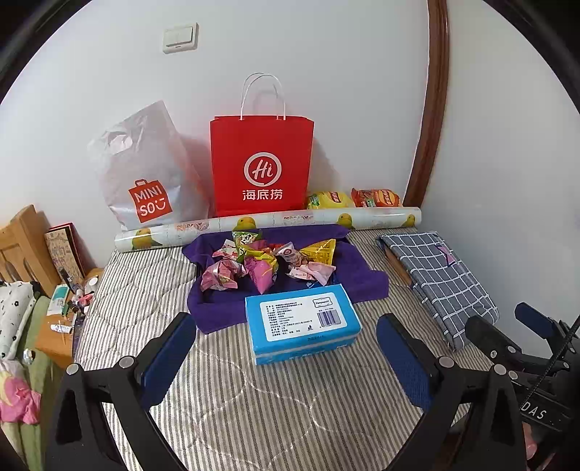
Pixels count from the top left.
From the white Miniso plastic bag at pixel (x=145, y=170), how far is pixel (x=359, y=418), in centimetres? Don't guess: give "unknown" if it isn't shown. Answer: About 57.6 cm
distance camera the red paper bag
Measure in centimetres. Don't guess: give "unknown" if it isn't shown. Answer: About 46.6 cm
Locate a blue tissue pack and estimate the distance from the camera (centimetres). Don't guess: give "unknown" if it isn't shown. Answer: (x=303, y=332), 28.3 cm
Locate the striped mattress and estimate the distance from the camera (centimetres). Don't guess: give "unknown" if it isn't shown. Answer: (x=283, y=409), 24.3 cm
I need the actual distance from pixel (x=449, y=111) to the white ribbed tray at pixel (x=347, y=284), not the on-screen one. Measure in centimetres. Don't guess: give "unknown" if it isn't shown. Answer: unknown
